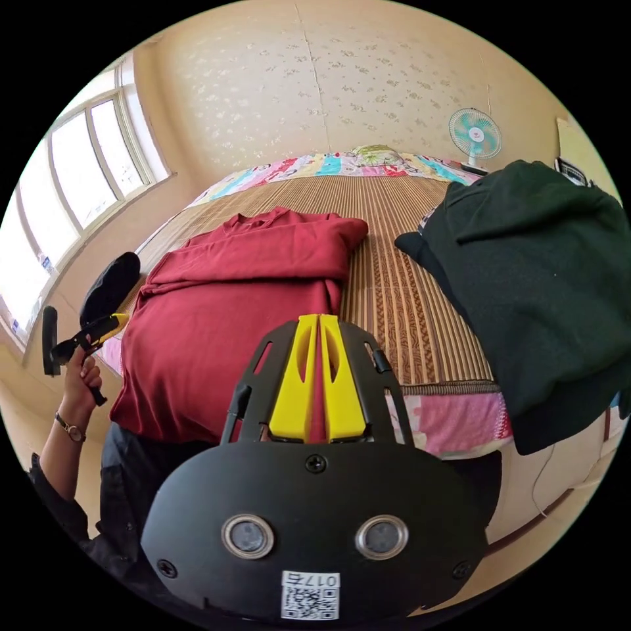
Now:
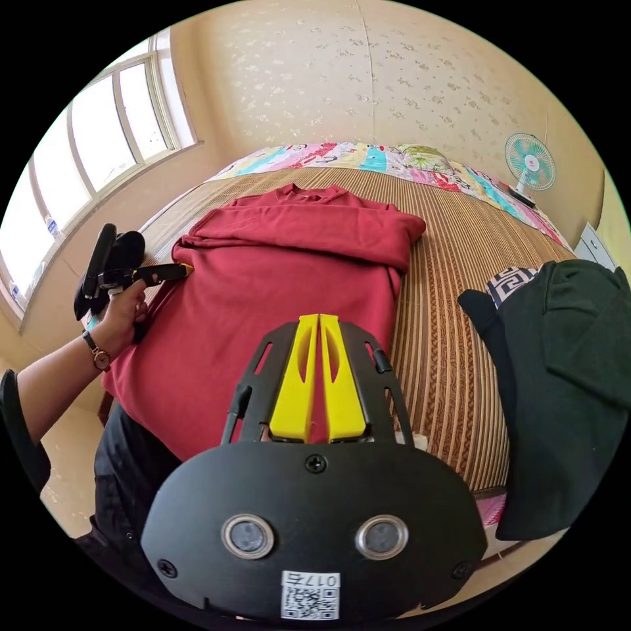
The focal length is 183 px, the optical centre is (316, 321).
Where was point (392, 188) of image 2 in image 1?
[342, 185]
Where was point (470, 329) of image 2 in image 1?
[409, 262]
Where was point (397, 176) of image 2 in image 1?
[349, 175]
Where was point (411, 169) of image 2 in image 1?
[363, 167]
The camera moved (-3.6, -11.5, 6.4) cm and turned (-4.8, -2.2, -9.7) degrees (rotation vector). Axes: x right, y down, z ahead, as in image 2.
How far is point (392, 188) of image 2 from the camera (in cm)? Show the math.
Match in image 1: (342, 185)
Lens distortion: too large to triangulate
Depth by eye ≈ 50.9 cm
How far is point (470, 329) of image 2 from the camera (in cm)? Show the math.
Match in image 1: (409, 262)
Lens distortion: too large to triangulate
Depth by eye ≈ 22.3 cm
